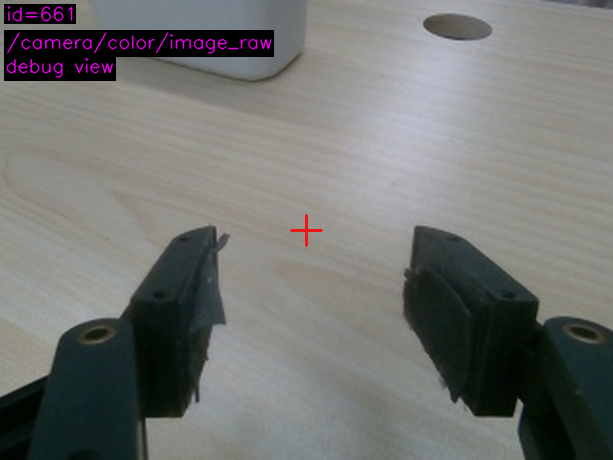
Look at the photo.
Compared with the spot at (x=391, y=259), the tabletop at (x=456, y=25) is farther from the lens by 6.3 inches.
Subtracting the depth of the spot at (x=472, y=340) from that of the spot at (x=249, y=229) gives 3.7 inches.
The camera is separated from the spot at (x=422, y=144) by 8.1 inches.
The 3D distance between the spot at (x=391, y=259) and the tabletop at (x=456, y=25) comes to 9.6 inches.
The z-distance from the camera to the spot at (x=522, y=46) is 11.0 inches.
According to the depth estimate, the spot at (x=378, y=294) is 5.9 inches from the camera.
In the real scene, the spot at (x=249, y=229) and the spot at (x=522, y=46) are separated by 9.0 inches, point to point.
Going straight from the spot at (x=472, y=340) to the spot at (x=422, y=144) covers 5.8 inches.
